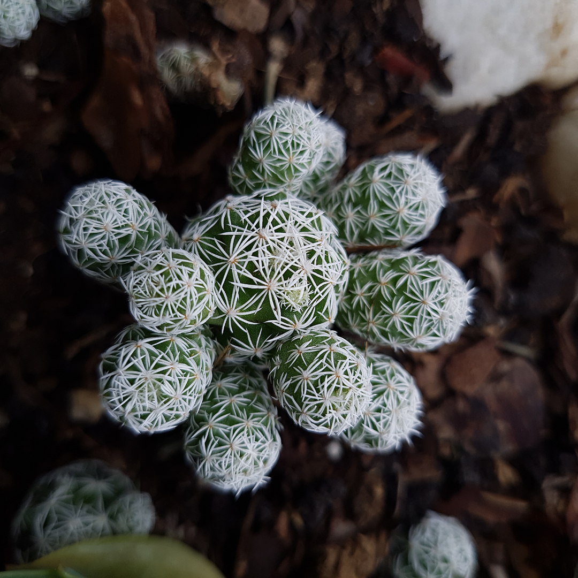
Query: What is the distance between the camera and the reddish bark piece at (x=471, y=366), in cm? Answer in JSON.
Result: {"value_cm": 14.4}
